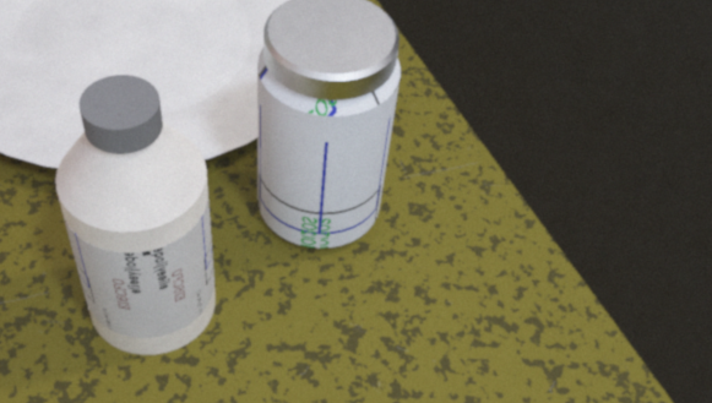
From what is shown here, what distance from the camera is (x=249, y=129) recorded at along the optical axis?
50.3 cm

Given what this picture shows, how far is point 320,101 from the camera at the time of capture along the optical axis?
393 millimetres

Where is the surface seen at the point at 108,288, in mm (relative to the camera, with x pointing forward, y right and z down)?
(384, -106, 37)

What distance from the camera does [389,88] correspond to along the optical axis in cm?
40.6

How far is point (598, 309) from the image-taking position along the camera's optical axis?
0.46m

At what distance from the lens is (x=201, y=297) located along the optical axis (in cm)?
41.4

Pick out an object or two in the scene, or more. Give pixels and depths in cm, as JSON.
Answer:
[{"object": "plate", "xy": [94, 22], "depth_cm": 56.8}, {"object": "jar", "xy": [325, 116], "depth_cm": 39.4}, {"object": "bottle", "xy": [137, 219], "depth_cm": 35.2}]

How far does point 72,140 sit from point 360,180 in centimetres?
16.8

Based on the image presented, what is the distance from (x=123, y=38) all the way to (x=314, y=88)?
22.2 cm

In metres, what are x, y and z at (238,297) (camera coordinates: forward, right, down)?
(0.448, -0.059, 0.048)

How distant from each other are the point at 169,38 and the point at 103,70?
4.8 cm

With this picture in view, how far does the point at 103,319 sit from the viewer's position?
40.9cm

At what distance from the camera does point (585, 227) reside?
1047 mm

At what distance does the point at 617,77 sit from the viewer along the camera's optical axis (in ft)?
3.03

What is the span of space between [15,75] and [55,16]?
0.06 metres
